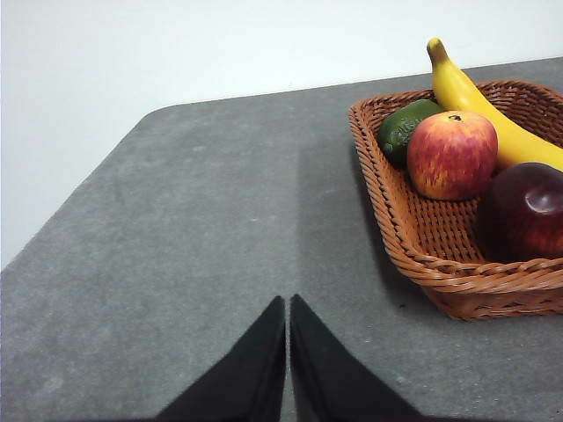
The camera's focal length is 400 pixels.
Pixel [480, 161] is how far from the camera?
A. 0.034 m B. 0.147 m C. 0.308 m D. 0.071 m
C.
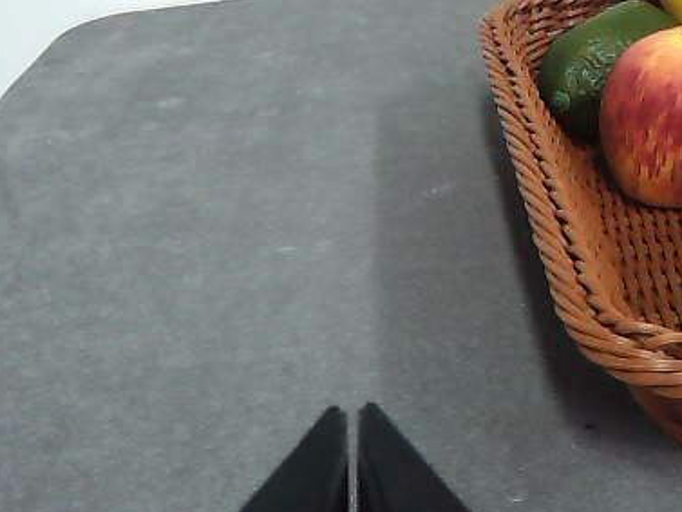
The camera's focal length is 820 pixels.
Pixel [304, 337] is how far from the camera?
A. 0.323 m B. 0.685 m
A.
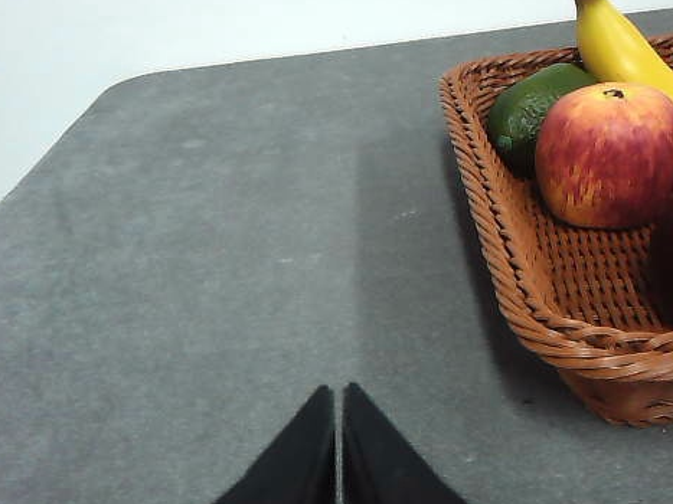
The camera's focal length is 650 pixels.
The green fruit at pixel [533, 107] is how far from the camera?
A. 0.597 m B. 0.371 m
B.
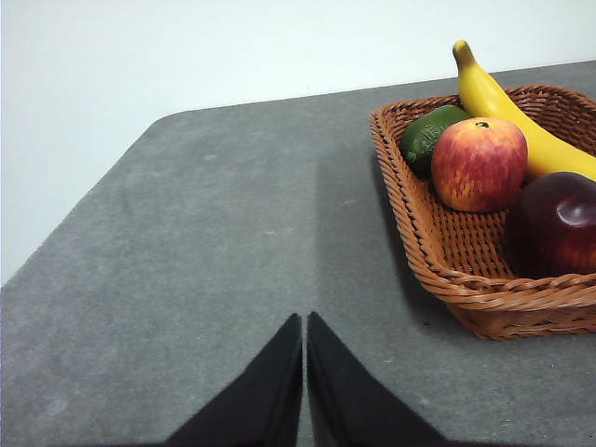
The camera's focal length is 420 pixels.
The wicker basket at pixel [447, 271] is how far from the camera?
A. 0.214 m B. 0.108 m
A.
